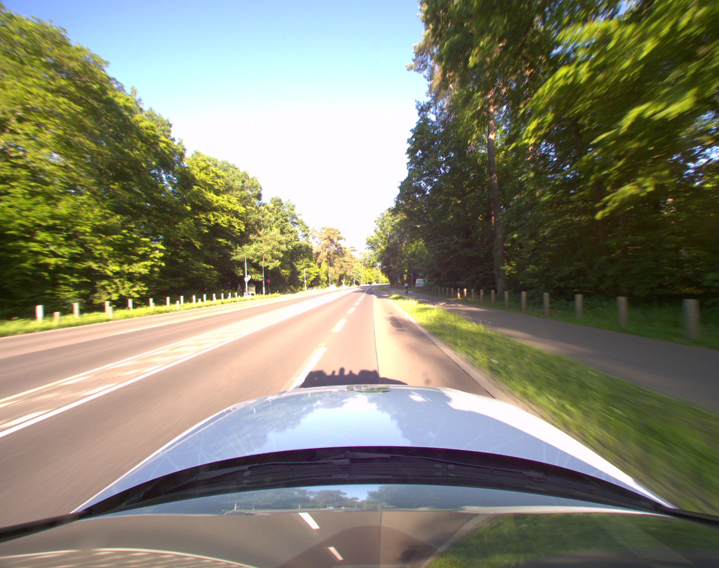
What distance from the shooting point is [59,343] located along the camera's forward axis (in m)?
7.46

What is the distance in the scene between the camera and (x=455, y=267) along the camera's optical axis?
2718 cm

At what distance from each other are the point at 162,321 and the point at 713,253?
19031 millimetres

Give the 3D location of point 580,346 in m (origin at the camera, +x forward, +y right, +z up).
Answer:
(5.86, 4.72, -1.38)

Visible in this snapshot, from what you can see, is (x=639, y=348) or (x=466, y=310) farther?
(x=466, y=310)

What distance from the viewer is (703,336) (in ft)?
19.3

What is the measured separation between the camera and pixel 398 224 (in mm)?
25039

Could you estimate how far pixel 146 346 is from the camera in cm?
701

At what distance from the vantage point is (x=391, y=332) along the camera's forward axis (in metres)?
8.31

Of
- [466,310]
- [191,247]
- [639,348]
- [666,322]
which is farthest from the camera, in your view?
[191,247]

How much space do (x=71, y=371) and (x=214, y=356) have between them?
7.55 feet

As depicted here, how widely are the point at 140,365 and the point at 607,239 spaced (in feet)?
55.1

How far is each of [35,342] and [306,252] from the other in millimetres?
65046

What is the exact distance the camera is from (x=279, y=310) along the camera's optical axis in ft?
53.3

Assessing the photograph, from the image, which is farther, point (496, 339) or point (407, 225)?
point (407, 225)

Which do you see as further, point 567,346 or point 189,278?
point 189,278

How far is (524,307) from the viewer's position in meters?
12.4

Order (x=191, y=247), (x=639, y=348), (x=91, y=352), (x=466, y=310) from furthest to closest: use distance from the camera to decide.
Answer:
(x=191, y=247) → (x=466, y=310) → (x=91, y=352) → (x=639, y=348)

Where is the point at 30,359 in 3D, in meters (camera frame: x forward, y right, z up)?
(5.83, -7.23, -1.64)

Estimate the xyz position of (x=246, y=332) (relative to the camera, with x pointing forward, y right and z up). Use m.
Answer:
(8.72, -3.84, -1.61)

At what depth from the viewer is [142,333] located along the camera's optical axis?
8997 mm

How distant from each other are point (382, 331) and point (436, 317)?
10.4 ft

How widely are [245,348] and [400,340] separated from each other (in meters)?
3.91
